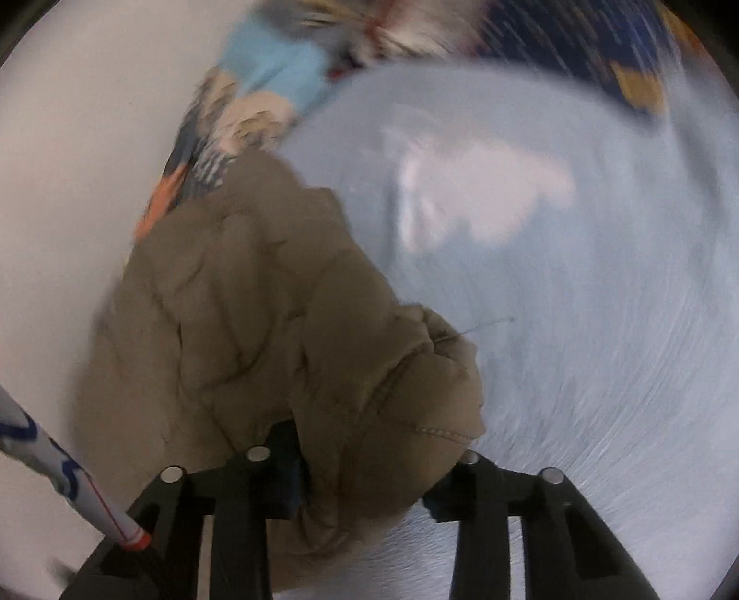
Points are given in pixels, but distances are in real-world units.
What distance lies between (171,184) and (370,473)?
67.3 cm

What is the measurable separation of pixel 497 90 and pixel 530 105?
0.053 meters

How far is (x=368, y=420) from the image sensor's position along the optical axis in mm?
76

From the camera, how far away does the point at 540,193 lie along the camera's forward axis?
15.6 cm

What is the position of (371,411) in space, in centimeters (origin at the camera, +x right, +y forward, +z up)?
(0.1, 7.7, -3.0)

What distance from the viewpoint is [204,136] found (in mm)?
482

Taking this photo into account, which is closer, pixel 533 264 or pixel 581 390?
pixel 581 390

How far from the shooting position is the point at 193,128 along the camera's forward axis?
0.478m

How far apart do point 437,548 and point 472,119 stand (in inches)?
12.53

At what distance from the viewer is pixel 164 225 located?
0.646ft

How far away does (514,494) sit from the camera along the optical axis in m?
0.060

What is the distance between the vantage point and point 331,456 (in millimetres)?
77

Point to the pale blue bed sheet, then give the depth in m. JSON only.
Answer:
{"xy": [604, 327], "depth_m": 0.107}

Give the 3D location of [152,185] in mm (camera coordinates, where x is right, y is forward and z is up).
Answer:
(-716, 736, 400)

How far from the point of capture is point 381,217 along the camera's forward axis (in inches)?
8.88

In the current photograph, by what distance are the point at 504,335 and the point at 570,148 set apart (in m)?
0.152

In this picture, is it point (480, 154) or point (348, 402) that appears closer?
point (348, 402)
